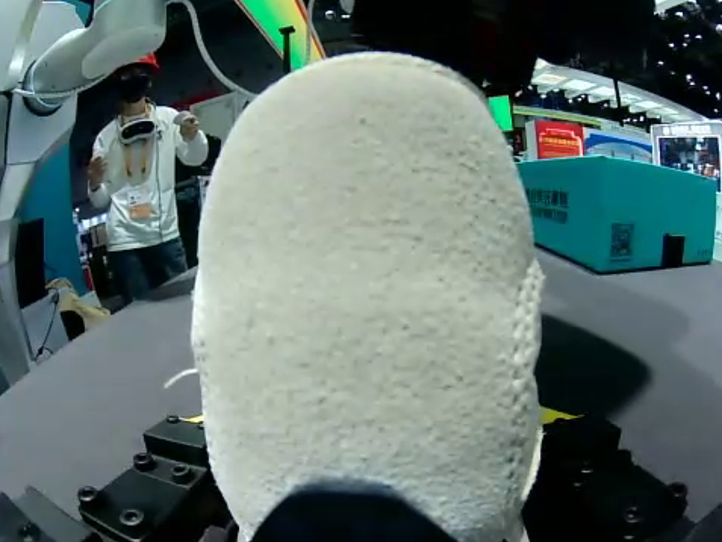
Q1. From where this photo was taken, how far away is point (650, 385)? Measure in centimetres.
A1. 11.7

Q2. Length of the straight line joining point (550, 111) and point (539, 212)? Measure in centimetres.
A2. 662.7

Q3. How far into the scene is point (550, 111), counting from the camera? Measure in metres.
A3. 5.093

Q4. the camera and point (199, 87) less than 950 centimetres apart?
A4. yes

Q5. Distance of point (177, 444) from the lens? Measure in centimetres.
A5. 6.5

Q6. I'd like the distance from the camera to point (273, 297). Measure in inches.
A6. 1.9

